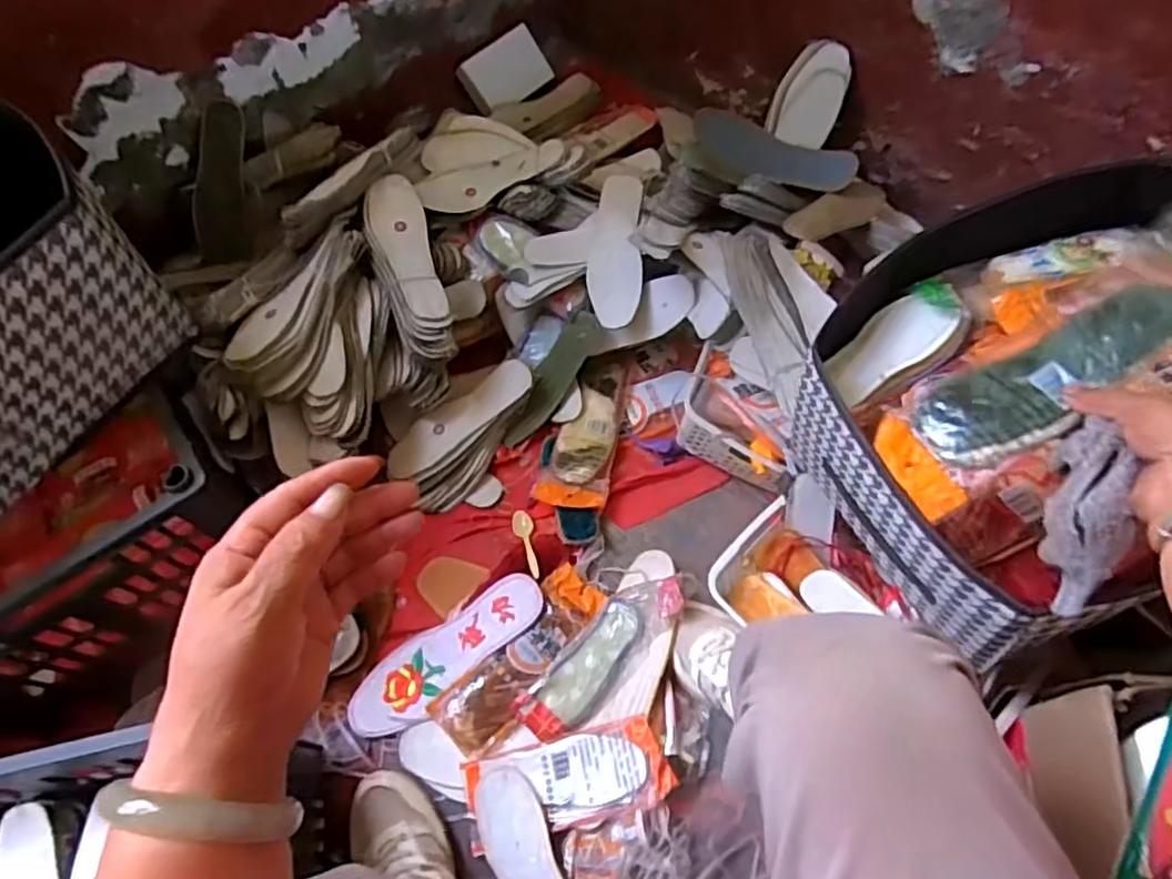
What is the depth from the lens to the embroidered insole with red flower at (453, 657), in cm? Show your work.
Edges: (353, 733), (531, 578)
True size across the view ≈ 26.8 cm
Apparent size = sqrt((531 - 353)^2 + (733 - 578)^2) = 236 px
Focal length ≈ 700 px
Depth = focal length * true size / apparent size = 700 * 26.8 / 236 = 79.5 cm
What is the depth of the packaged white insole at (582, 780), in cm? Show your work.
Edges: (468, 809), (664, 755)
True size across the view ≈ 20.8 cm
Apparent size = sqrt((664 - 468)^2 + (809 - 755)^2) = 203 px
Depth = focal length * true size / apparent size = 700 * 20.8 / 203 = 71.7 cm
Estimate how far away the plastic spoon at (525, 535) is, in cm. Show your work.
Edges: (524, 510), (533, 578)
True size across the view ≈ 8.3 cm
Apparent size = sqrt((533 - 524)^2 + (578 - 510)^2) = 69 px
Depth = focal length * true size / apparent size = 700 * 8.3 / 69 = 84.2 cm
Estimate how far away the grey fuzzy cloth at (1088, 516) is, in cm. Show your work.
Edges: (1104, 418), (1078, 614)
True size across the view ≈ 12.7 cm
Apparent size = sqrt((1104 - 1078)^2 + (614 - 418)^2) = 198 px
Depth = focal length * true size / apparent size = 700 * 12.7 / 198 = 44.9 cm
